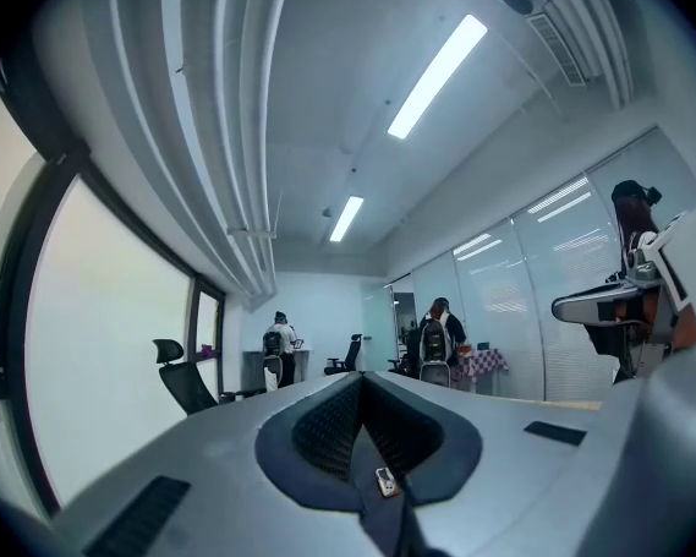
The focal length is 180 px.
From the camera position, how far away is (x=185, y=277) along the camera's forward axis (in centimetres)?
148.0

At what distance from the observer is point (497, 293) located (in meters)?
1.899

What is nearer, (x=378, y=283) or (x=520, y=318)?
(x=520, y=318)

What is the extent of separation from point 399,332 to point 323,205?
9.843 feet

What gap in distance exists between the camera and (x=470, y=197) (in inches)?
85.38

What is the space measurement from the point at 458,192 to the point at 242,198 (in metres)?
2.741

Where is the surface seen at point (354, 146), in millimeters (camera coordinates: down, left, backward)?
(-1596, -60, -1961)

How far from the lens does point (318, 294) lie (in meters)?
3.724

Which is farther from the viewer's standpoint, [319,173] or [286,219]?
[286,219]

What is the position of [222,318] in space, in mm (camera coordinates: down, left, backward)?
(562, 1782, -2313)

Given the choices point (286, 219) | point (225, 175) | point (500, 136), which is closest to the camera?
point (225, 175)

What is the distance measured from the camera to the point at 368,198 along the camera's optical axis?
2.882 metres

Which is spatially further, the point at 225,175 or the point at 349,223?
the point at 349,223

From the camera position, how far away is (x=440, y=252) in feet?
9.097

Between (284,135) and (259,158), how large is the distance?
1366mm

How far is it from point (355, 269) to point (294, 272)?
52.63 inches

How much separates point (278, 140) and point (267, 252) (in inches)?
50.94

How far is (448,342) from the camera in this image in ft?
5.667

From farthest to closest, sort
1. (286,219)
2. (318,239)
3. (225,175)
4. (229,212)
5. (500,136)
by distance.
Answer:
(318,239)
(286,219)
(500,136)
(229,212)
(225,175)

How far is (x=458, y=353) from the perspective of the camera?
1.705 m

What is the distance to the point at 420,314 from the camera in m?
3.236

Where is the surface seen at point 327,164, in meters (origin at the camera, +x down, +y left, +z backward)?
(-1.485, 0.281, -2.197)

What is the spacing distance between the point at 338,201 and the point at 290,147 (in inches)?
46.56
